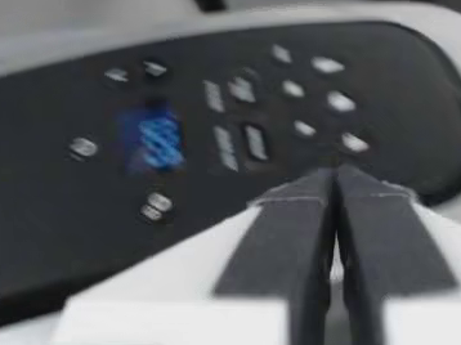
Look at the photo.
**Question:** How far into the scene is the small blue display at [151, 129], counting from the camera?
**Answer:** 9.8 in

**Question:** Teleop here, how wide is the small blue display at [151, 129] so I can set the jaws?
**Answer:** 0.7 in

